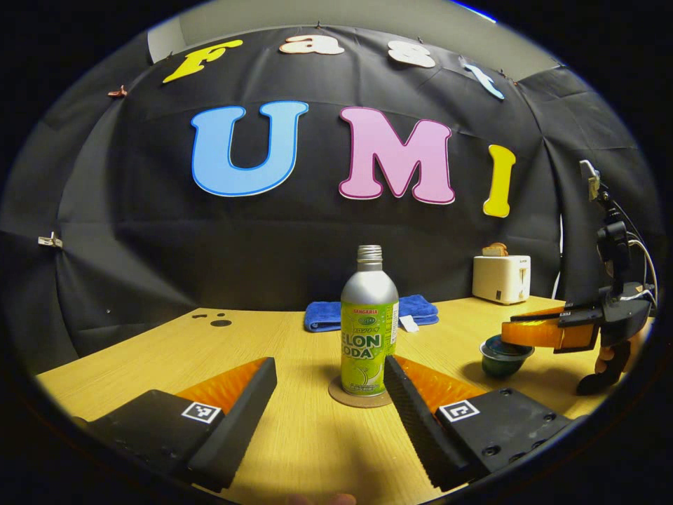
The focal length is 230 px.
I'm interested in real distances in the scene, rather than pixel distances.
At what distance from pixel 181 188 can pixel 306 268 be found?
372 mm

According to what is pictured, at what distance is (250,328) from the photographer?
0.392 metres

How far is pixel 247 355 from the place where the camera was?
28.1 cm

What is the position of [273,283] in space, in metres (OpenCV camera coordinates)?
(-0.143, 0.081, 0.491)

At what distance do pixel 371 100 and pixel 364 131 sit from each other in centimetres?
12.5

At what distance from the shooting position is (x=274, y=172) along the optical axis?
432mm

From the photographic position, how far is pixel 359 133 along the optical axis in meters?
0.444

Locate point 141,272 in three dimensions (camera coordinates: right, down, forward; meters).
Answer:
(-0.502, 0.055, 0.413)

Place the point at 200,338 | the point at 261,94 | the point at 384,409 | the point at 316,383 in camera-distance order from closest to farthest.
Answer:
the point at 384,409, the point at 316,383, the point at 200,338, the point at 261,94

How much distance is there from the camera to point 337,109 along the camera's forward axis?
43.8 cm

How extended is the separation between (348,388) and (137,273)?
0.579m

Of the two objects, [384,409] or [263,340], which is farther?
[263,340]

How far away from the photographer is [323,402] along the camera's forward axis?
18.2 cm

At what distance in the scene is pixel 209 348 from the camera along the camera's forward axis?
28.8 cm

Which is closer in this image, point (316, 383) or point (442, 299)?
point (316, 383)

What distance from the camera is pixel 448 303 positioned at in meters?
0.558

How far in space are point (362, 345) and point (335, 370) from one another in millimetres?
105

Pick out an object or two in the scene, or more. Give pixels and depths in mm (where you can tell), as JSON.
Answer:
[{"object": "coaster", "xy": [360, 402], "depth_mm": 176}, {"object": "dark teacup", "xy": [502, 357], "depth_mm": 167}, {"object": "water bottle", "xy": [370, 322]}]
